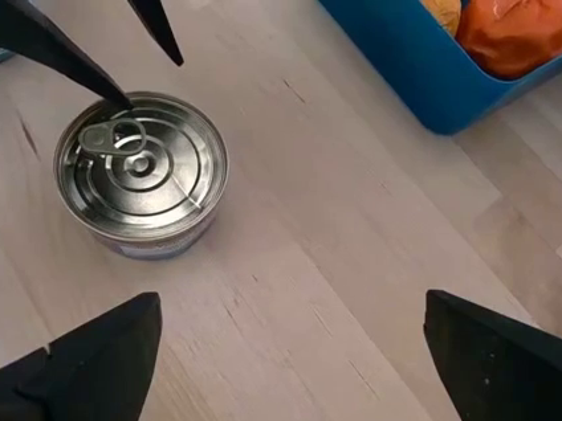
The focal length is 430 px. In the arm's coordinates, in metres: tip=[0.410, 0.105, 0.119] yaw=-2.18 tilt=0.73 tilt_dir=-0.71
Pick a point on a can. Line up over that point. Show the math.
Can: pixel (142, 167)
Spot straight below the gripper: (253, 358)
Error right in the picture ≈ -0.060 m
Error up in the picture ≈ 0.086 m
Picture right, in the arm's axes = (cos(yaw), sin(yaw)) = (cos(-2.18), sin(-2.18)) = (-0.572, -0.820)
Picture up, in the arm's axes = (-sin(yaw), cos(yaw)) = (0.820, -0.572)
Move = error right × picture right + error up × picture up = -0.060 × (-0.572, -0.820) + 0.086 × (0.820, -0.572) = (0.105, 0.000) m
Goal = tip + move = (0.410, 0.105) + (0.105, 0.000) = (0.515, 0.105) m
Distance to move = √(0.105² + 0.000²) = 0.105 m
Lined up already (within 0.02 m)? 0.105 ≥ 0.02, so no
